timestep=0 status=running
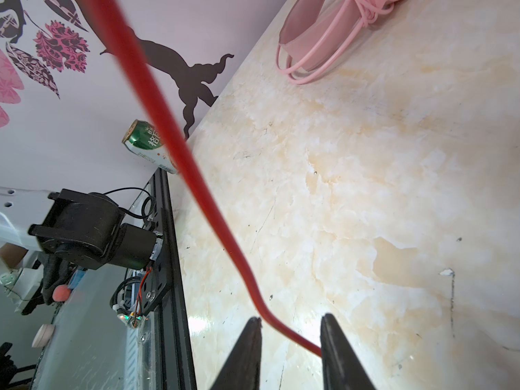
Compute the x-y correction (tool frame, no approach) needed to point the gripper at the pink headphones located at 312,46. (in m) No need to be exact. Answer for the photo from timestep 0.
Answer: 0.03 right, 0.11 up
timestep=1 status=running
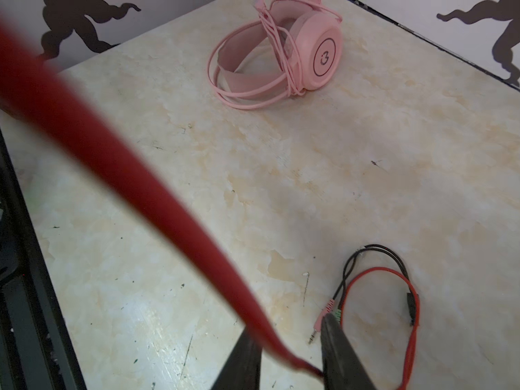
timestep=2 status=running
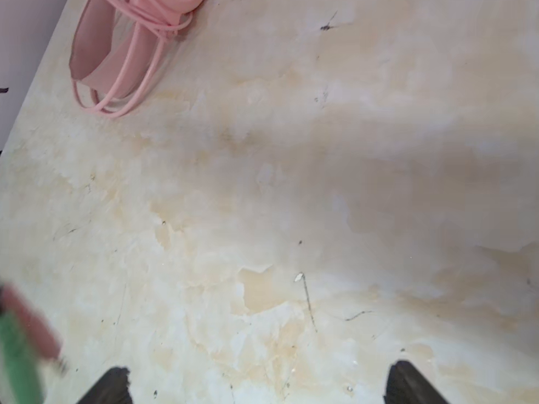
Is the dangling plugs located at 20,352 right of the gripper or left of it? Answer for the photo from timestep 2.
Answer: left
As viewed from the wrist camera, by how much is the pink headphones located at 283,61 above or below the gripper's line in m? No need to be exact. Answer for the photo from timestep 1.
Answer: 0.10 up
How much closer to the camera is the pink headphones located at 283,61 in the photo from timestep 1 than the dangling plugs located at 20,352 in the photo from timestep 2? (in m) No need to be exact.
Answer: 0.06
